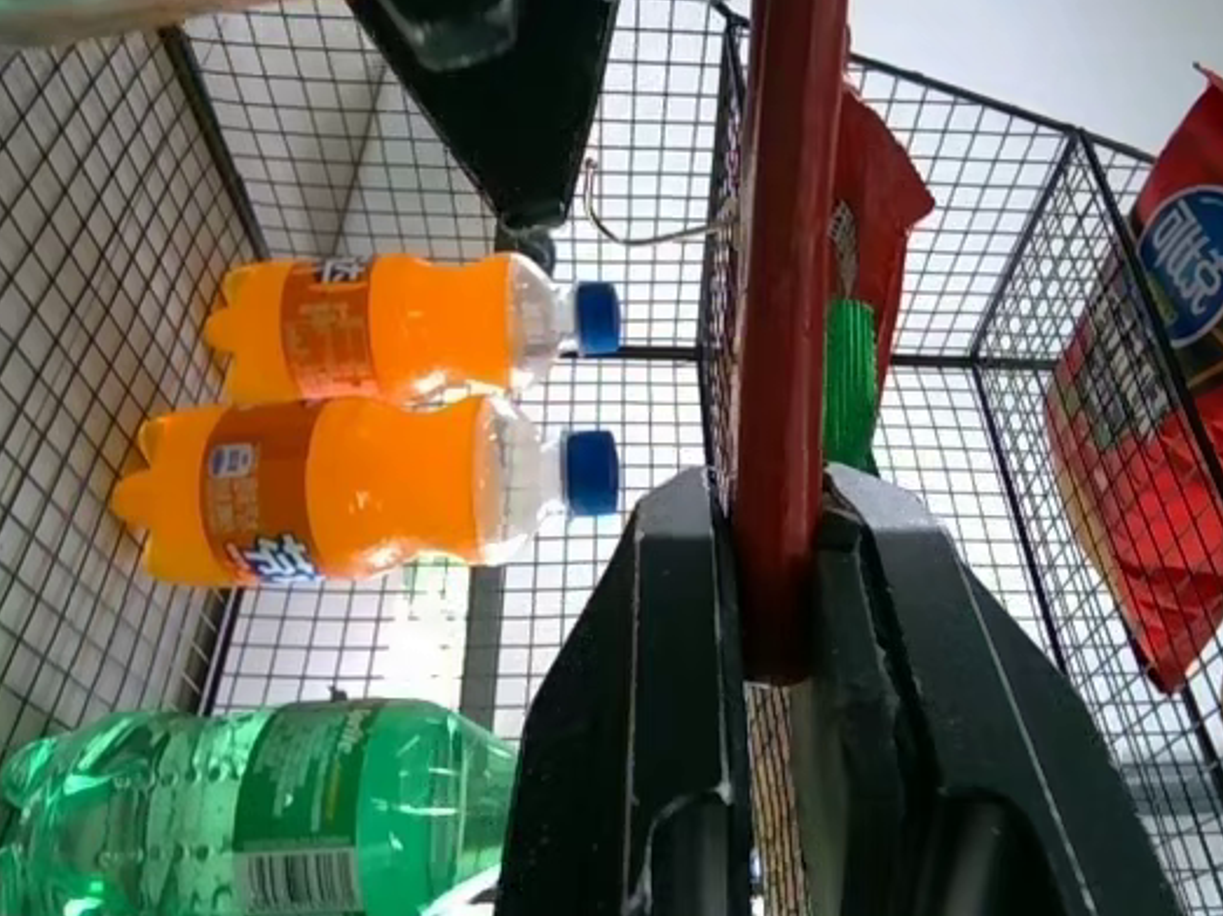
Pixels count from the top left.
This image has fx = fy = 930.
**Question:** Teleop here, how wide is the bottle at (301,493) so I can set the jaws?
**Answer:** 5.8 centimeters

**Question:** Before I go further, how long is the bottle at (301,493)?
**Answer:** 16.3 centimeters

